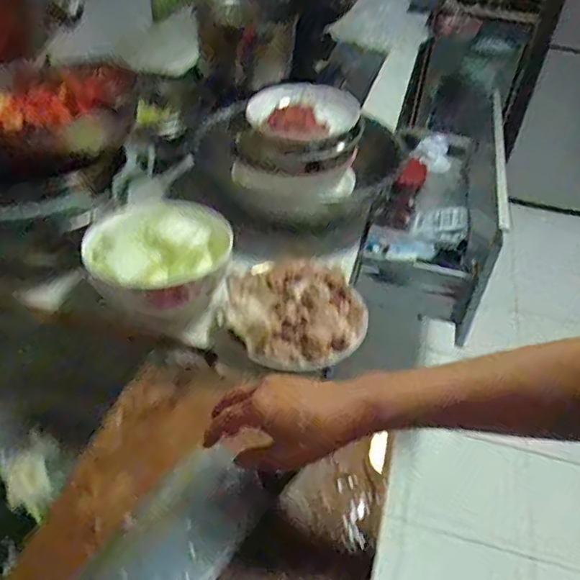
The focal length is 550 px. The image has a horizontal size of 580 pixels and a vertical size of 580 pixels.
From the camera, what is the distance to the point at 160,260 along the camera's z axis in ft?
2.096

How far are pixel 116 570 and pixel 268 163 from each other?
57.8cm

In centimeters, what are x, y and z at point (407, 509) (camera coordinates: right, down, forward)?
(29.3, 54.8, 136.6)

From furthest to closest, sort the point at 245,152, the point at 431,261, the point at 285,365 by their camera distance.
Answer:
the point at 431,261, the point at 245,152, the point at 285,365

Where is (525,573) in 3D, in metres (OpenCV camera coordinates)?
(0.545, 0.655, 1.268)

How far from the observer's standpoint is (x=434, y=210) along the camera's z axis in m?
1.491

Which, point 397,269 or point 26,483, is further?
point 397,269

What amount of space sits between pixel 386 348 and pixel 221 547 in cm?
91.5

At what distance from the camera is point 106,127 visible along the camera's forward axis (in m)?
0.736

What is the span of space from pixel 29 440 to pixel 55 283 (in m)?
0.204

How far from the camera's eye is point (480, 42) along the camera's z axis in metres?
2.516

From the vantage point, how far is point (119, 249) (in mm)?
640

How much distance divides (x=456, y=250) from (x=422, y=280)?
0.623 feet

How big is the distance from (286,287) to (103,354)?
0.868 ft

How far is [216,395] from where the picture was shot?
573mm

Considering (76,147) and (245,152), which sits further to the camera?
(245,152)

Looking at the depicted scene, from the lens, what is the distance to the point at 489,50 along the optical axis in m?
2.567

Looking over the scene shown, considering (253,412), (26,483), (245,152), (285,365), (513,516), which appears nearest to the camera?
(253,412)

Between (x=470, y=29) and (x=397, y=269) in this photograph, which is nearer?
(x=397, y=269)

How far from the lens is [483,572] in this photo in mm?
1275

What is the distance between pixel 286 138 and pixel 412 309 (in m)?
0.588

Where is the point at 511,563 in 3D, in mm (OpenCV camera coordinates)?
(519, 638, 1280)

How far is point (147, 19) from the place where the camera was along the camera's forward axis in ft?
4.076
